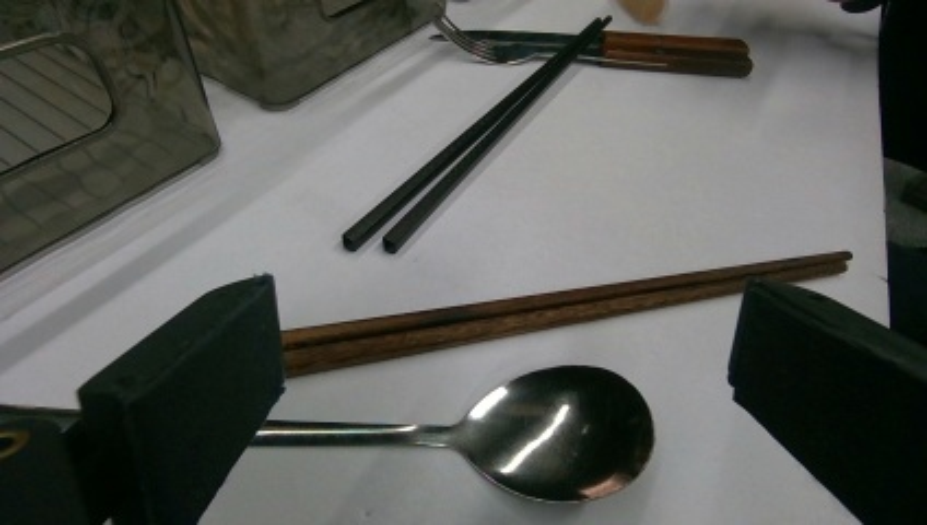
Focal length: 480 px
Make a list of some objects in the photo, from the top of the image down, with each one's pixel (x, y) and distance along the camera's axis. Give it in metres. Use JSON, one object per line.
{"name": "knife with wooden handle", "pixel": [608, 40], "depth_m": 0.290}
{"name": "fork with wooden handle", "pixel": [613, 49], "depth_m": 0.283}
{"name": "transparent gray plastic bin", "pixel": [274, 53], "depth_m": 0.203}
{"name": "transparent gray plastic bin", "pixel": [103, 101], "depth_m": 0.150}
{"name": "black chopstick", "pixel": [477, 138], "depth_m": 0.222}
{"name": "brown wooden chopstick", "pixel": [344, 344], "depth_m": 0.148}
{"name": "silver metal spoon", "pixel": [569, 434], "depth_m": 0.134}

